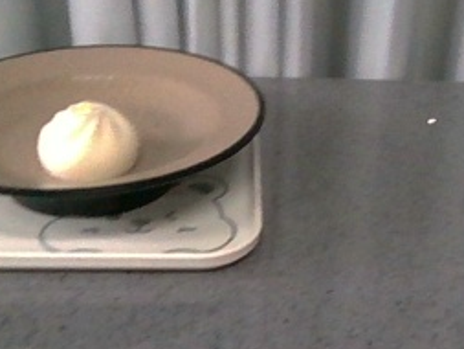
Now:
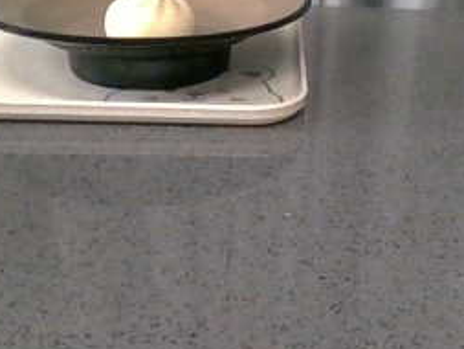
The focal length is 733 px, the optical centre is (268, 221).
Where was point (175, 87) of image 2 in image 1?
[118, 213]
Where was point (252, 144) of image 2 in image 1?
[200, 299]
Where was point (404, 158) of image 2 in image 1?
[366, 317]
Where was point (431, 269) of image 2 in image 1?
out of view
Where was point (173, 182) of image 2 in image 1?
out of view
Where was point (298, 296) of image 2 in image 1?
out of view
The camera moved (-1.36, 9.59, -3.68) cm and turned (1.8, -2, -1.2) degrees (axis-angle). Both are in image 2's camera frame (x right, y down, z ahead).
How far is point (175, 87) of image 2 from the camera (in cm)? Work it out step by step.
Match in image 1: (118, 213)
Lens distortion: small
With the camera's turn undone = (118, 213) rotated by (-1.8, 2, 1.2) degrees = (144, 233)
Disparity in y = 233 − 87 = 146 px
Pixels from centre = 233 − 221 = 12 px
Depth = (focal length × move down − pixels from centre × move ahead) ÷ disparity = (733 × 9.59 − 12 × (-3.68)) ÷ 146 = (7029.47 − (-44.16)) ÷ 146 = 7073.63 ÷ 146 = 48.4 cm
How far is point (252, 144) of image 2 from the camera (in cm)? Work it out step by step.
Match in image 1: (200, 299)
Lens distortion: small
With the camera's turn undone = (200, 299) rotated by (-1.8, 2, 1.2) degrees = (224, 321)
Disparity in y = 321 − 144 = 177 px
Pixels from centre = 321 − 221 = 100 px
Depth = (focal length × move down − pixels from centre × move ahead) ÷ disparity = (733 × 9.59 − 100 × (-3.68)) ÷ 177 = (7029.47 − (-368)) ÷ 177 = 7397.47 ÷ 177 = 41.8 cm
